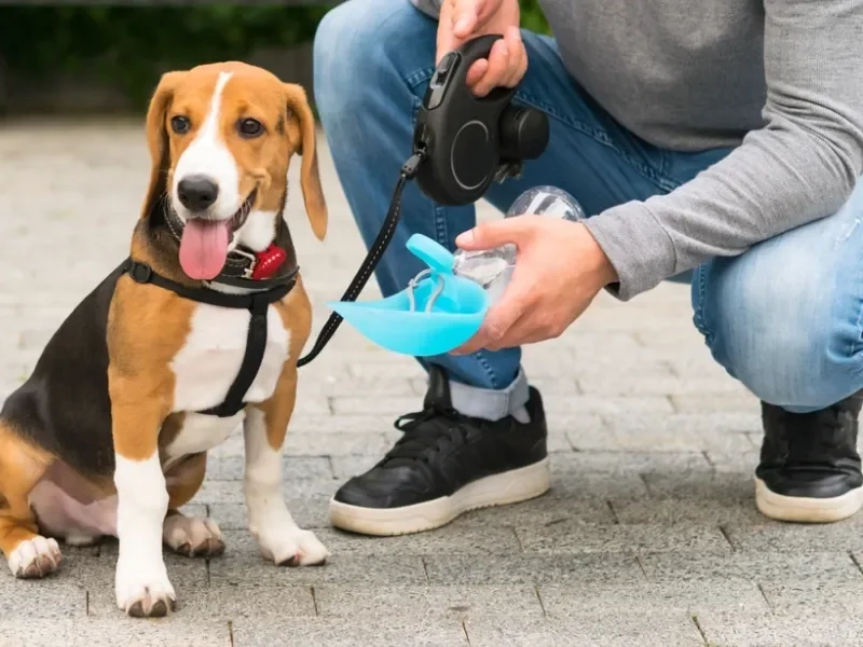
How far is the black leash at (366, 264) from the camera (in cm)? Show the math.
Edge pixels: (422, 152), (308, 363)
Physical size ≈ 42.5 cm
Size in pixels = √((422 - 308)² + (363 - 152)²) = 240 px
Focal length ≈ 2880 px
Distance from the camera = focal length × physical size / size in pixels = 2880 × 42.5 / 240 = 510.0 cm
